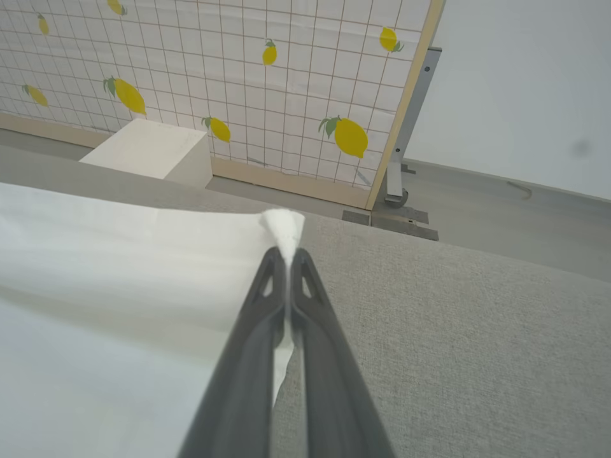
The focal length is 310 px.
Q: The spot at pixel (562,119): less than 60 in from camera?
A: Yes
Q: What's the camera's distance to the spot at pixel (110,221)? (Unit: inches) A rough figure will do.
A: Around 8 in
Q: depth of the spot at pixel (189,88)
(Unit: inches) A rough figure will do.
A: Around 29 in
Q: How much distance separates the camera from the spot at pixel (557,338)? (Unit: inches) A rough figure will do.
A: Around 10 in
